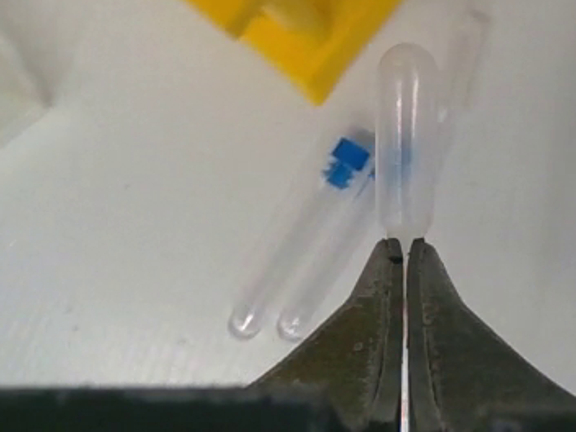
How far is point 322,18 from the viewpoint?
0.243 m

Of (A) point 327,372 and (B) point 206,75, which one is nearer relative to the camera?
(A) point 327,372

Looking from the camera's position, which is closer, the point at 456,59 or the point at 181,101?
the point at 456,59

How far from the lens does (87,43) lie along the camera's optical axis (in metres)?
0.297

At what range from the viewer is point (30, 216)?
0.302 meters

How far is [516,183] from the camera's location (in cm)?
24.6

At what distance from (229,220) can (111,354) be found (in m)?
0.069

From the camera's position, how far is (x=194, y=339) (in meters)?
0.280

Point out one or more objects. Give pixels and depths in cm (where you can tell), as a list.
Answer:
- vials (301,233): 26.9 cm
- thin clear tube (407,142)

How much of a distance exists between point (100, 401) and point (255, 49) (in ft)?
0.821

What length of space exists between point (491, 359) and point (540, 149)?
0.177 metres

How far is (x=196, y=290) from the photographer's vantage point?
0.920ft

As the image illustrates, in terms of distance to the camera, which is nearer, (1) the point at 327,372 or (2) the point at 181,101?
(1) the point at 327,372

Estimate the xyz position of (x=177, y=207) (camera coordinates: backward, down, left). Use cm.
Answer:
(-28.4, -0.4, 4.1)

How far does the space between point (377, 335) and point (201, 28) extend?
214 mm

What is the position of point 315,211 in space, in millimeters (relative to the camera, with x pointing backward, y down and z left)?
(-267, -2, -11)

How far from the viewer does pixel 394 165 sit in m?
0.258

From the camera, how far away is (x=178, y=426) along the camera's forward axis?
35 mm
